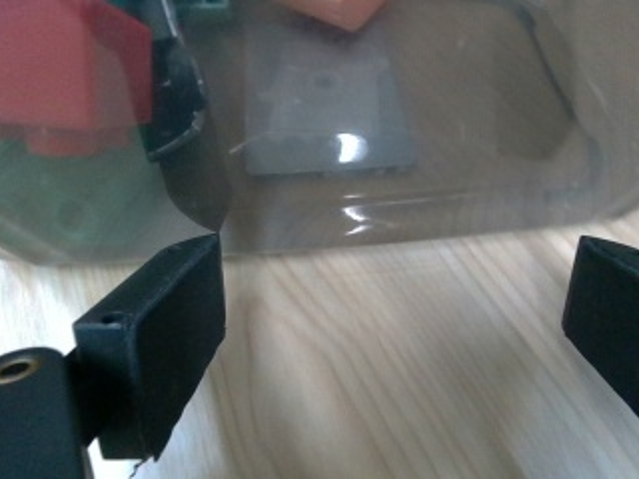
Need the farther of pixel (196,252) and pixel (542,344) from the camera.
pixel (542,344)
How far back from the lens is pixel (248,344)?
10.7 centimeters
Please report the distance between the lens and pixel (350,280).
11.4 centimeters
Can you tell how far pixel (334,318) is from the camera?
10.8 centimeters
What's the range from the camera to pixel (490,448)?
9.3 centimeters
